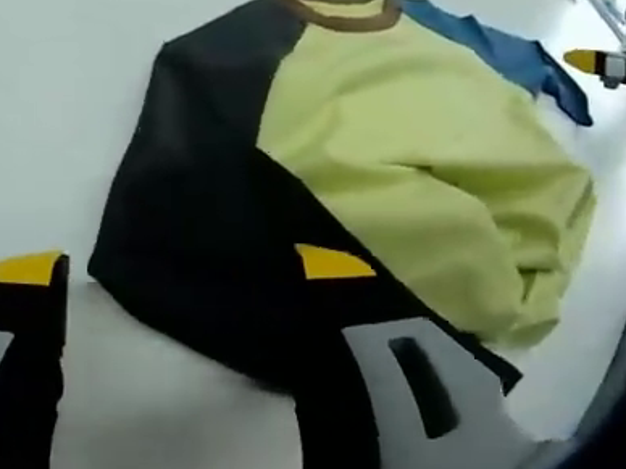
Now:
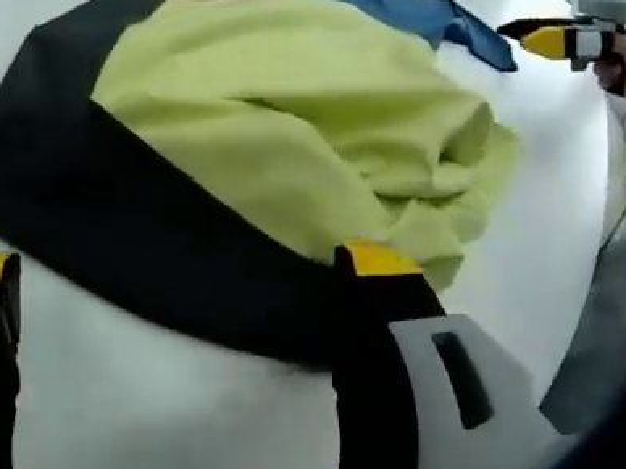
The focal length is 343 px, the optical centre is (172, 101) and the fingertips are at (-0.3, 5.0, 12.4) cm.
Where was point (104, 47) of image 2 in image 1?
[261, 82]
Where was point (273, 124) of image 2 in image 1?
[446, 198]
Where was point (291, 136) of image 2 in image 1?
[464, 212]
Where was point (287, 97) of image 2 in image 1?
[447, 164]
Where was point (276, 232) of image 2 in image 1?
[440, 309]
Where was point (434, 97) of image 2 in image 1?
[557, 171]
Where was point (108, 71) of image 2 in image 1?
[270, 115]
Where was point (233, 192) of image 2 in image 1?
[410, 270]
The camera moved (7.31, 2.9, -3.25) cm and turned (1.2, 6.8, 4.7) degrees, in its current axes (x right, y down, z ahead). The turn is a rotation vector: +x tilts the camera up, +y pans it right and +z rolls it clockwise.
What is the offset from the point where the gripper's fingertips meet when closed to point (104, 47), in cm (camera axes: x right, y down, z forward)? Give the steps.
In image 1: (261, 82)
Lens distortion: small
Without the rotation = (261, 82) rotated by (-1.2, -6.8, -4.7) degrees = (217, 84)
Shift in x = 217 − 104 = 113 px
Pixels from centre = 217 − 172 = 45 px
Depth = (focal length × move right − pixels from centre × move ahead) / shift = (343 × 7.31 − 45 × (-3.25)) / 113 = (2507.33 − (-146.25)) / 113 = 2653.58 / 113 = 23.5 cm
Right of the camera ≈ -4.8 cm
Down from the camera ≈ -3.8 cm
From the fingertips = (right, down, depth) − fingertips = (-4.8, -3.8, 23.5) − (-0.3, 5.0, 12.4) = (-4.5, -8.8, 11.1) cm
If I closed now, would that point be between the fingertips? no
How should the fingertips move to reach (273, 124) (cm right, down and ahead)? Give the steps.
In image 1: (446, 198)
Lens distortion: too large to triangulate
Depth ≈ 16.3 cm
Right of the camera = (x − centre x) × depth / focal length = (273 − 172) × 16.3 / 343 = 4.8 cm
Down from the camera = (y − centre y) × depth / focal length = (124 − 101) × 16.3 / 343 = 1.1 cm
From the fingertips = (right, down, depth) − fingertips = (4.8, 1.1, 16.3) − (-0.3, 5.0, 12.4) = (5.1, -3.9, 3.9) cm
If I closed now, would that point be between the fingertips? no
